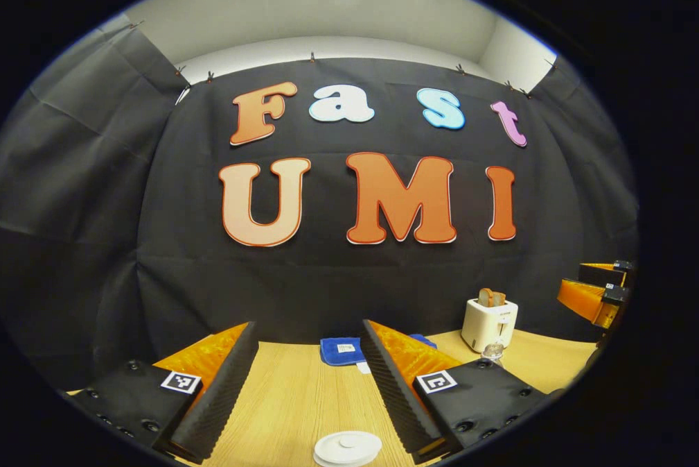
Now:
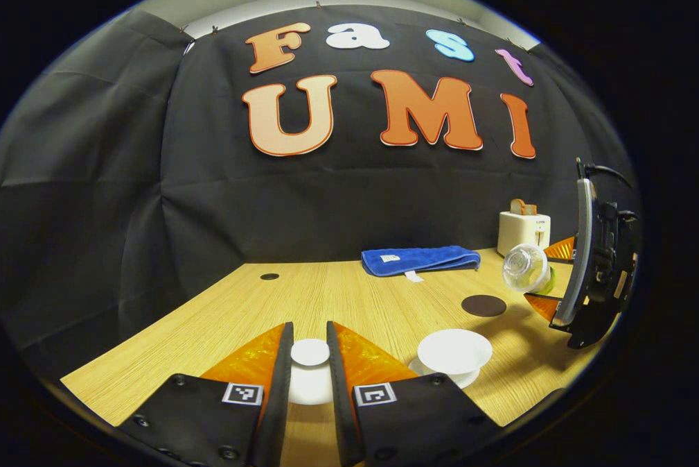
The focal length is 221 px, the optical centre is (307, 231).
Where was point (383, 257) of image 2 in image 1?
[339, 347]
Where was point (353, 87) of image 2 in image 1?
[327, 173]
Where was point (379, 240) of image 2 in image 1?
[342, 326]
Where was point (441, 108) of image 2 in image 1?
[416, 198]
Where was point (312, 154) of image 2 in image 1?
[278, 247]
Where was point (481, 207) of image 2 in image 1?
[447, 297]
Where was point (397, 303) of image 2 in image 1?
[337, 393]
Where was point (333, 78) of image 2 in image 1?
[307, 163]
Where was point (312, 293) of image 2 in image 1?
[264, 375]
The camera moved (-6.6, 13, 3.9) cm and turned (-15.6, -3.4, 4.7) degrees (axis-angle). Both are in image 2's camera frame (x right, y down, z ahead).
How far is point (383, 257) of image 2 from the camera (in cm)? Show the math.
Match in image 1: (339, 347)
Lens distortion: too large to triangulate
Depth by eye: about 63.7 cm
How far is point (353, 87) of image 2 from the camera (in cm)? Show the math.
Match in image 1: (327, 173)
Lens distortion: too large to triangulate
Depth by eye: about 53.0 cm
